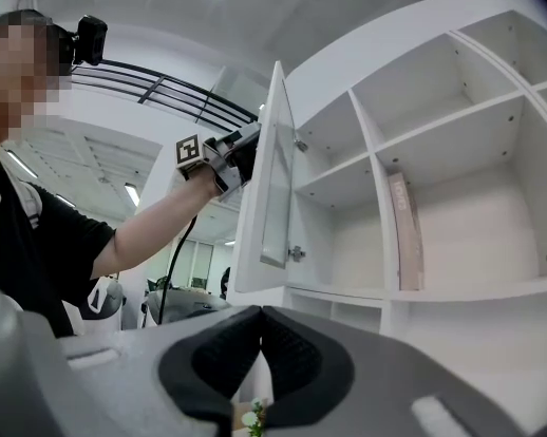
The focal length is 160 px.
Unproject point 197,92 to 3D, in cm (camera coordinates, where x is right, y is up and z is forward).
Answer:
(-111.9, 196.4, 195.0)

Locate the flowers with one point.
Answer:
(252, 419)

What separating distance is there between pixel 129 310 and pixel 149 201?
984 millimetres

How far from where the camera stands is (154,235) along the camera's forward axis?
0.863 feet

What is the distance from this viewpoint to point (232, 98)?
3201mm

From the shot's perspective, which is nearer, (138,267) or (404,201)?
(404,201)

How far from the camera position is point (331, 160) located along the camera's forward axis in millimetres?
769

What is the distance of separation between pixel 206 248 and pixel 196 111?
398.3 centimetres

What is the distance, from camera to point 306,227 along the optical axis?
55.5 cm

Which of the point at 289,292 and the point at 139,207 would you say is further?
the point at 139,207

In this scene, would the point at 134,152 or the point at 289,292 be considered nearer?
the point at 289,292

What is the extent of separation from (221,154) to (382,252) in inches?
21.53

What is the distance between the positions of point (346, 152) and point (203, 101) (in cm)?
234.0

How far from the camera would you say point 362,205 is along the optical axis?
1.885 feet

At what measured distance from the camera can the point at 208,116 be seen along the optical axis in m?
2.03

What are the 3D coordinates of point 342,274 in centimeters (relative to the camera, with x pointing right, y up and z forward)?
(26.5, -21.2, 56.3)

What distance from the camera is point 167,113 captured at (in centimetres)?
142.6

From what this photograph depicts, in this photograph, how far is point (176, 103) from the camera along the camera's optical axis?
174.2 cm
